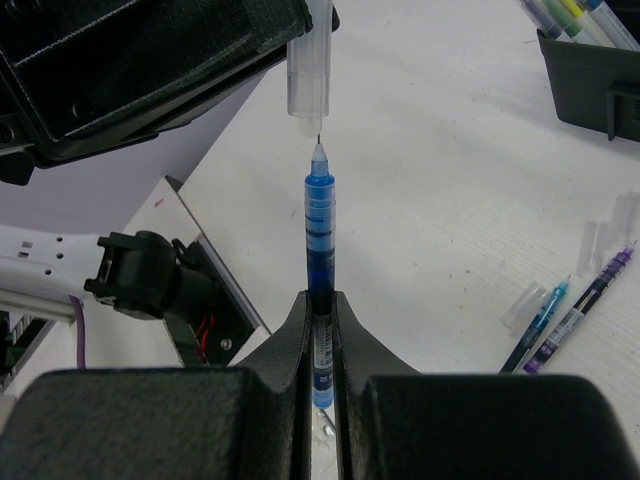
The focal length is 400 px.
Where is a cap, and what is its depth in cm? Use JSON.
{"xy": [308, 71], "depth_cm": 9.4}
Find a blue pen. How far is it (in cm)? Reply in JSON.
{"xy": [320, 229], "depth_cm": 12.3}
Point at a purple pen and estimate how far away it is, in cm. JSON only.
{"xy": [585, 298], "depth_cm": 28.2}
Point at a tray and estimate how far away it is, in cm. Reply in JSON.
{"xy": [591, 74], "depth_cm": 27.1}
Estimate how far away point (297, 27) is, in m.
0.085
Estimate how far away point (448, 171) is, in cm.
39.0
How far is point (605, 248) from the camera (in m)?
0.290
